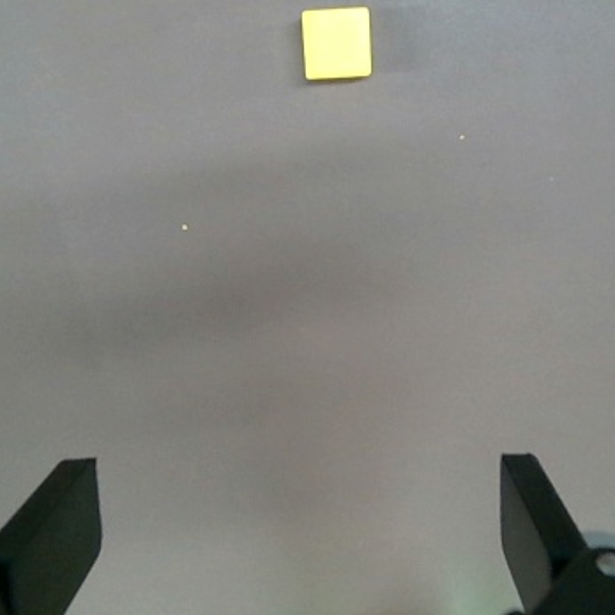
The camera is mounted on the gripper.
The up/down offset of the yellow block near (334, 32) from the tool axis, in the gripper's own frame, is 15.7 cm up.
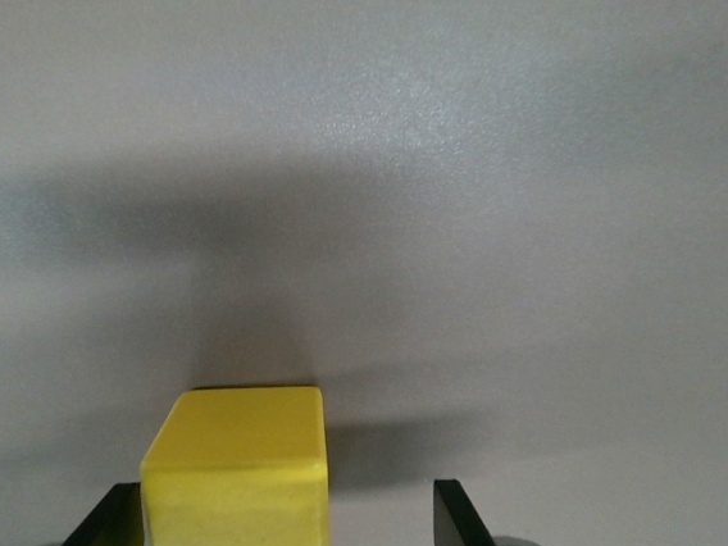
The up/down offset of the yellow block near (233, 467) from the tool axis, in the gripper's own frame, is 2.3 cm up.
